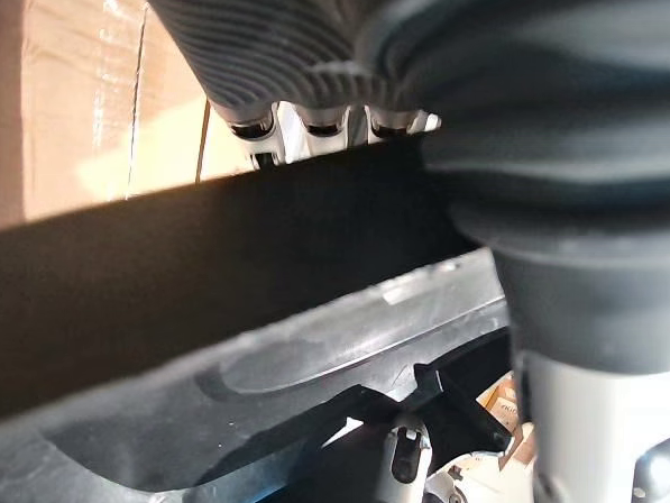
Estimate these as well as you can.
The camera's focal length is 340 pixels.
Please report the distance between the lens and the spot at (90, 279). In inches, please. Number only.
3.0

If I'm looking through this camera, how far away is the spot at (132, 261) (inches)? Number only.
3.1

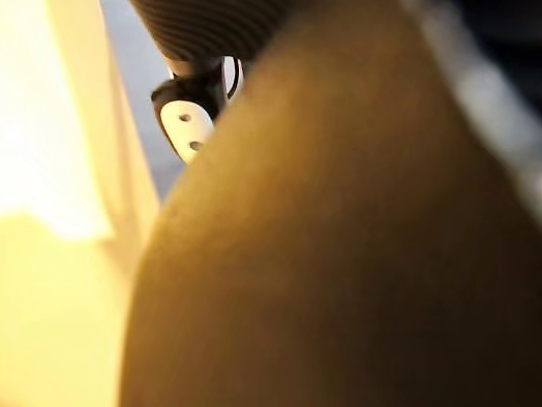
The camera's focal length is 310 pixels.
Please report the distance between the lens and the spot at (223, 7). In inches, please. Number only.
2.5

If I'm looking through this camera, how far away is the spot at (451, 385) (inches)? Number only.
1.3

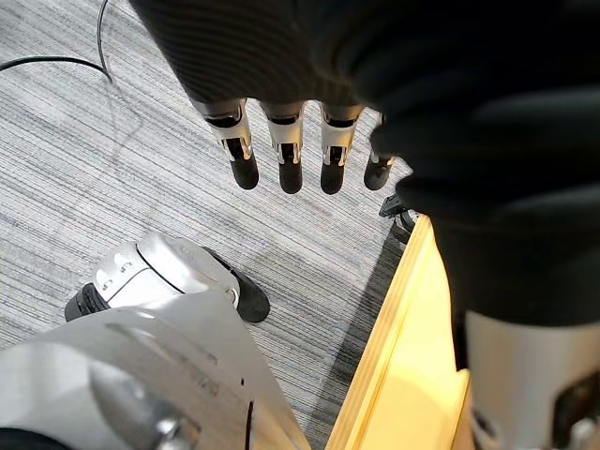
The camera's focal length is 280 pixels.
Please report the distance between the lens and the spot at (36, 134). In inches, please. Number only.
18.6

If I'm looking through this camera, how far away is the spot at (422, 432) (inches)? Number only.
15.5

